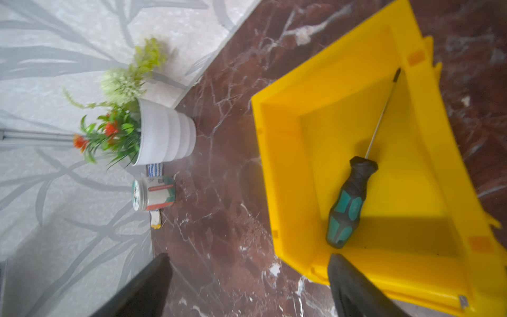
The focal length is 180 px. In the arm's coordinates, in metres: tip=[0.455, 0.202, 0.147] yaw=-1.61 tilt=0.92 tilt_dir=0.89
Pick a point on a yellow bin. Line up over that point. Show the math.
Yellow bin: at (423, 246)
Spot straight below the gripper: (332, 219)
Error right in the picture ≈ 0.061 m
Error up in the picture ≈ -0.012 m
Picture right, in the arm's axes = (cos(yaw), sin(yaw)) = (cos(-1.61), sin(-1.61)) = (-0.039, -0.999)
Picture up, in the arm's axes = (-sin(yaw), cos(yaw)) = (0.999, -0.039)
Move = error right · picture right + error up · picture up = 0.061 · (-0.039, -0.999) + (-0.012) · (0.999, -0.039) = (-0.014, -0.060) m
New position = tip + move = (0.455, 0.202) + (-0.014, -0.060) = (0.441, 0.142) m
Length of the move = √((-0.014)² + (-0.060)²) = 0.062 m
Already lined up (within 0.02 m)? 0.062 ≥ 0.02, so no
